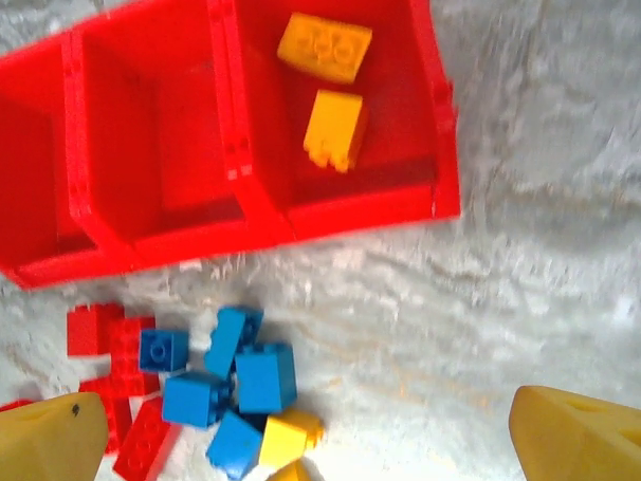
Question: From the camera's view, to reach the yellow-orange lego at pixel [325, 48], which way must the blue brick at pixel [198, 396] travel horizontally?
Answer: Right

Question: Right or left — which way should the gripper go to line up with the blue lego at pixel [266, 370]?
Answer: Left

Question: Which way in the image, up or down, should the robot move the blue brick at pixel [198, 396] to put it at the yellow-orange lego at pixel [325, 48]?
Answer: Up

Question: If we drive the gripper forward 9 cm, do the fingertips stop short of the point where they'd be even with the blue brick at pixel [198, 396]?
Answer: Yep

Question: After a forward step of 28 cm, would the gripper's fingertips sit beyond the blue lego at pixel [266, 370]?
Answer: Yep

